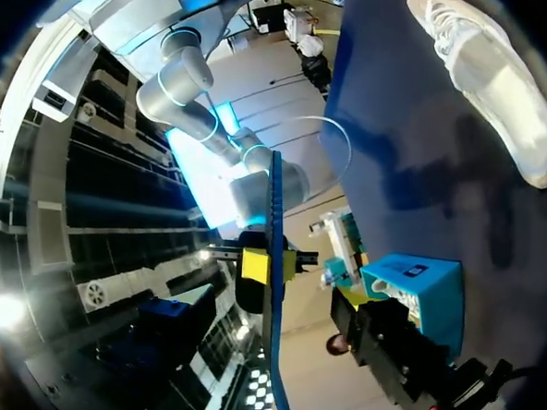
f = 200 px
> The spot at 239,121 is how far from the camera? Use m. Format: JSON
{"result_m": 2.19}
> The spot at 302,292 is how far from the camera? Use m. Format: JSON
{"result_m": 2.31}
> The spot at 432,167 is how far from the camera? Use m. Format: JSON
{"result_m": 0.30}
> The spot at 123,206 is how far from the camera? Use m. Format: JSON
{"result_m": 3.98}
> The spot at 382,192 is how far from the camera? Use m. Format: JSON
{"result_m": 0.56}
